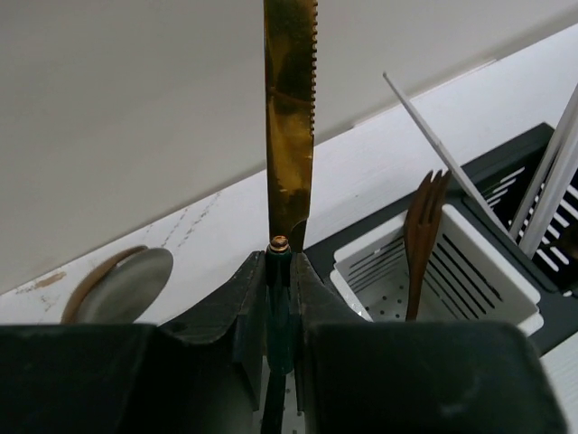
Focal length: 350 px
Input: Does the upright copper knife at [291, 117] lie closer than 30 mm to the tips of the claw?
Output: no
